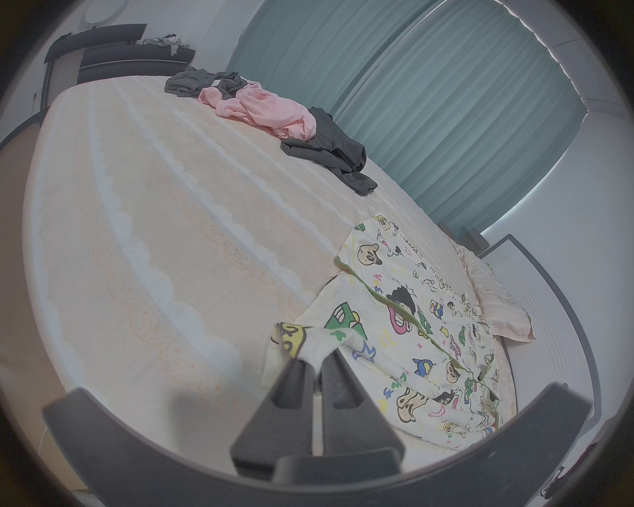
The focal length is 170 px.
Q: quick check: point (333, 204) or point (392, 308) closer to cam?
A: point (392, 308)
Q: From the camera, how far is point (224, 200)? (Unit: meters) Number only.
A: 0.150
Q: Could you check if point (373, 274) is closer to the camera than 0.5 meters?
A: Yep.
